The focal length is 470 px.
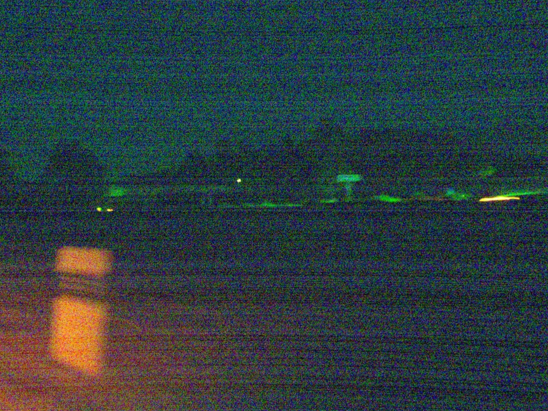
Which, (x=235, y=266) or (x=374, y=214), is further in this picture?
(x=374, y=214)

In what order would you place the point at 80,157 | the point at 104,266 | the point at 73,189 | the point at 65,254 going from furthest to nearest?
1. the point at 80,157
2. the point at 73,189
3. the point at 65,254
4. the point at 104,266

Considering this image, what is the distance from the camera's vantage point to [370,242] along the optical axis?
680 inches

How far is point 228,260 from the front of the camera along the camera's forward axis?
40.8ft

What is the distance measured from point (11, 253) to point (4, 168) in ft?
79.2

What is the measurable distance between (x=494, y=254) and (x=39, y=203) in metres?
57.5

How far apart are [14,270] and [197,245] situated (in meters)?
7.92

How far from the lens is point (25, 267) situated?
37.6 feet

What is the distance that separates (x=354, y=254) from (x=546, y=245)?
6026 millimetres

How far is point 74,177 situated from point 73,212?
1169 centimetres

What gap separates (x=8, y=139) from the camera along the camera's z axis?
3813cm

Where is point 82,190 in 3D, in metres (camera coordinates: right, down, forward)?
(-27.25, -2.01, 64.71)

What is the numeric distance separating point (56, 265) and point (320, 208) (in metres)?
36.7

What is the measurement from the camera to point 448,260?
11250 mm

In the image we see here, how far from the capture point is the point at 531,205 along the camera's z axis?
28048 mm

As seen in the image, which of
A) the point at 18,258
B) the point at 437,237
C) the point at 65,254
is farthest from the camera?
the point at 437,237

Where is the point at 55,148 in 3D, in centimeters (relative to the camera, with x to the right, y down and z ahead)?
(-3649, -931, 7545)

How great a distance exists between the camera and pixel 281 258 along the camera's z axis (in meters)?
12.6

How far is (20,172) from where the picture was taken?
35.4 metres

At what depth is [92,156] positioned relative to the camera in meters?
73.7

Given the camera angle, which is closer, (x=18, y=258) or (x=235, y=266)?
(x=235, y=266)

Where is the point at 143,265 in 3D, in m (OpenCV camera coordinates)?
(-3.34, 1.50, 11.76)

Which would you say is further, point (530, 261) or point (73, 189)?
point (73, 189)
